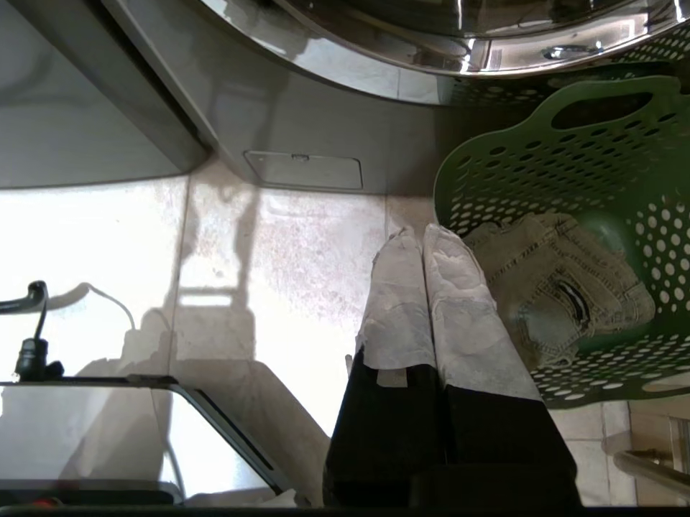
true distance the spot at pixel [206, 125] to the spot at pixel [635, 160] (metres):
0.56
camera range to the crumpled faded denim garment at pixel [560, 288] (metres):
0.63
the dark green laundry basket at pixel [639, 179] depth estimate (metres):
0.62
